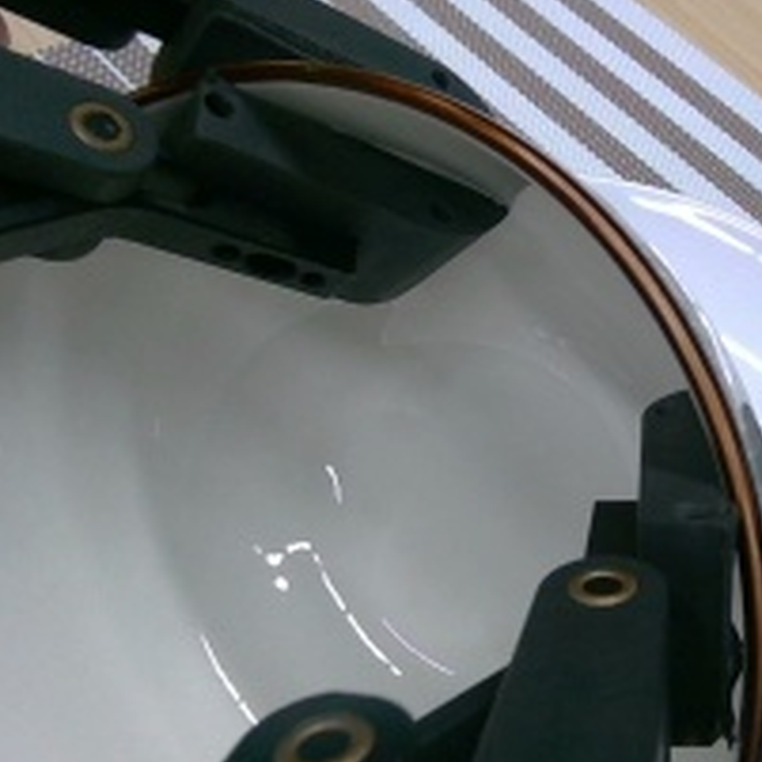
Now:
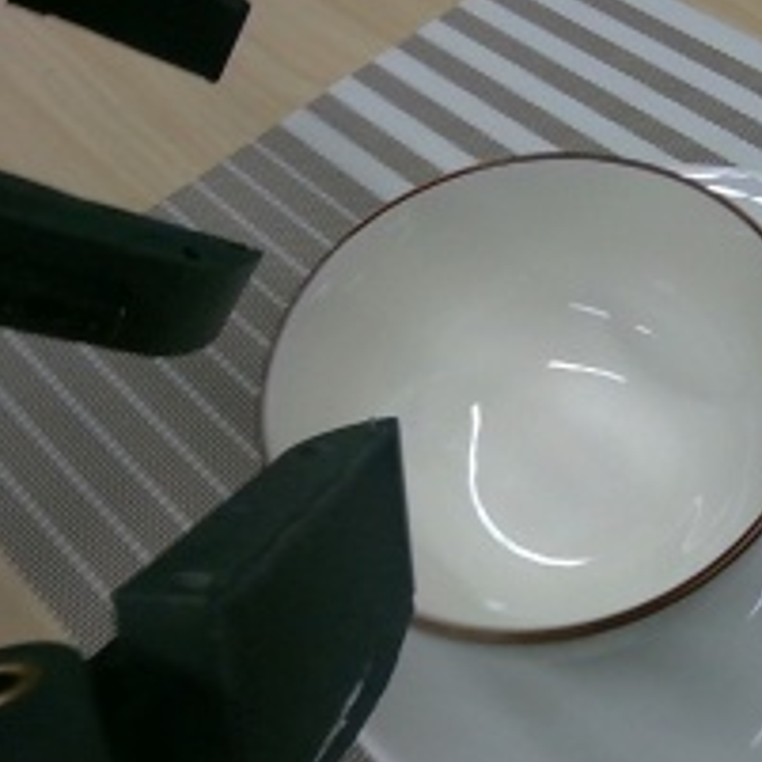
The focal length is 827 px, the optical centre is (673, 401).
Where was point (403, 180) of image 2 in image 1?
hidden
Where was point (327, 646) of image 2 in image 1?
on the gripper
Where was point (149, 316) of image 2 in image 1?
moved
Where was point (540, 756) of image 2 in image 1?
out of view
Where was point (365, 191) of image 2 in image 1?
hidden
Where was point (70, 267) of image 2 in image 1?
moved
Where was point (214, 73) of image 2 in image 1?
moved
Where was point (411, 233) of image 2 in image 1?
hidden
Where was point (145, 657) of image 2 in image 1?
on the gripper
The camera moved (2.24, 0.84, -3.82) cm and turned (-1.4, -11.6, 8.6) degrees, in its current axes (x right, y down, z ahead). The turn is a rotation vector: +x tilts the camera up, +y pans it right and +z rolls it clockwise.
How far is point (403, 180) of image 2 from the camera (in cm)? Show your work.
In image 1: hidden, so can't triangulate
Depth by eye ≈ 29.2 cm
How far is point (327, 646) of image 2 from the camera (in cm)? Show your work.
In image 1: it moves with the camera, so can't triangulate
Depth by eye ≈ 7.3 cm
